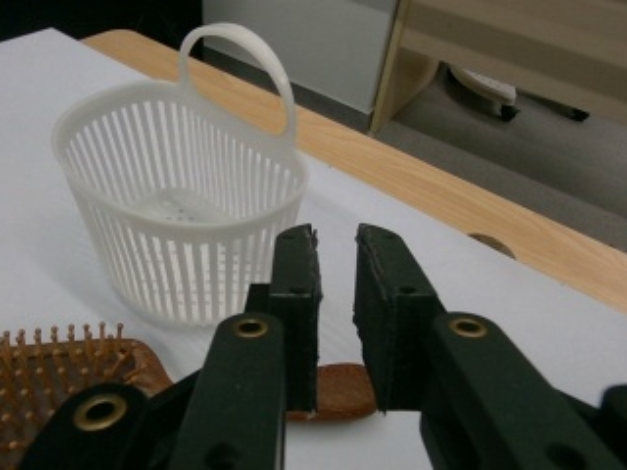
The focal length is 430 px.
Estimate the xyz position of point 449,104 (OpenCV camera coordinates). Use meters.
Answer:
(0.550, -0.528, 1.739)

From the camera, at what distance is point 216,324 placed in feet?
0.82

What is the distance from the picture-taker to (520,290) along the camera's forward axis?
1.008 ft

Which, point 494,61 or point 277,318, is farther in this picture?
point 494,61

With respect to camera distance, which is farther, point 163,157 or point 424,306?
point 163,157

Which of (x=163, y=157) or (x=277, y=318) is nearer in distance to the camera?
(x=277, y=318)

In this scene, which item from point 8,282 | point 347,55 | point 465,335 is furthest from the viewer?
point 347,55

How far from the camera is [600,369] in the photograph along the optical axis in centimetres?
27.1

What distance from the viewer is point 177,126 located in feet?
0.89

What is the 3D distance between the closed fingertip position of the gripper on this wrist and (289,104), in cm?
12.5

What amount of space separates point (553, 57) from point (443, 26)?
0.31m

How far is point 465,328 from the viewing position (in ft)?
0.24

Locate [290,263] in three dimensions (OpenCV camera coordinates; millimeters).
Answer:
(-5, 6, 90)

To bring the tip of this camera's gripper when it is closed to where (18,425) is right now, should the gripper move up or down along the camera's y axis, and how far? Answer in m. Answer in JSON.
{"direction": "down", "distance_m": 0.079}

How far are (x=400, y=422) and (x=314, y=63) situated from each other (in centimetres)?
146.8

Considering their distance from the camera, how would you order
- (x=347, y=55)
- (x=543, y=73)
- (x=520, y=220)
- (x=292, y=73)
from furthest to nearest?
1. (x=292, y=73)
2. (x=347, y=55)
3. (x=543, y=73)
4. (x=520, y=220)

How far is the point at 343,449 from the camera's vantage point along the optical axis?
0.22 metres

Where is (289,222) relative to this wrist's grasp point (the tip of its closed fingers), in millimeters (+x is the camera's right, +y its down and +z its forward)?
(-17, -15, 104)

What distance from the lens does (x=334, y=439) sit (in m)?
0.22

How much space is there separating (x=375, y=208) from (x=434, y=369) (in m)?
0.28

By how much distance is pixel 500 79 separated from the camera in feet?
4.09

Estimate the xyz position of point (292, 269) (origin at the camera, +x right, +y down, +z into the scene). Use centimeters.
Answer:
(-0.4, 0.7, 8.8)

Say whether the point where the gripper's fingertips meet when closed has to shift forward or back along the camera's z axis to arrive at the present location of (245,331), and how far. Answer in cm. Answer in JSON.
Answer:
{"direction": "back", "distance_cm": 4.2}

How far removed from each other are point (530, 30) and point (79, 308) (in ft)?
4.16

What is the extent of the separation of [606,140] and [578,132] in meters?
0.10

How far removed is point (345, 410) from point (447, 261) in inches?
5.82

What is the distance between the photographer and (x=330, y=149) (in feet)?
1.41
